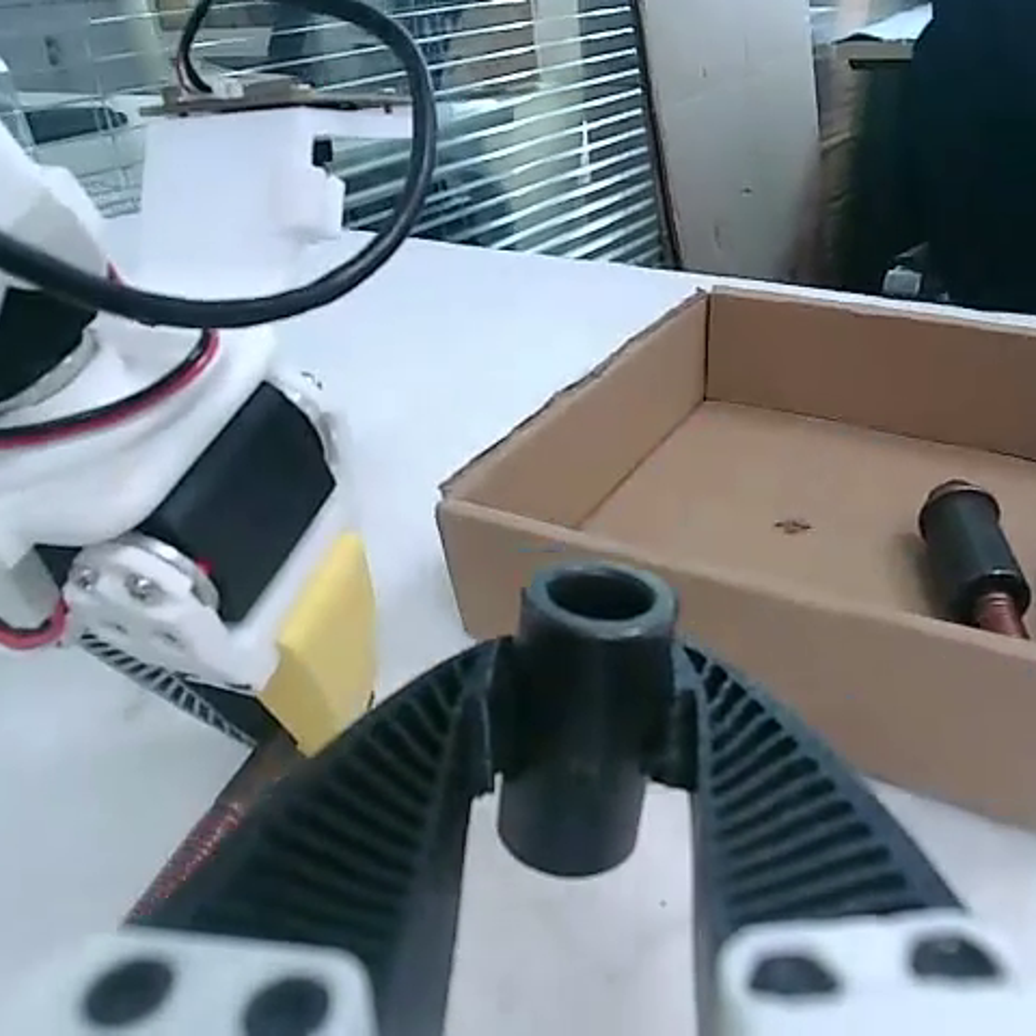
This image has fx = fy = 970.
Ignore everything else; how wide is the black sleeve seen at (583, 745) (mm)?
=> about 21 millimeters
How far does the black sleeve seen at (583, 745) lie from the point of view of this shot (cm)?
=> about 11.6 centimeters
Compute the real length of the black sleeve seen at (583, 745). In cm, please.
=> about 4.0 centimeters
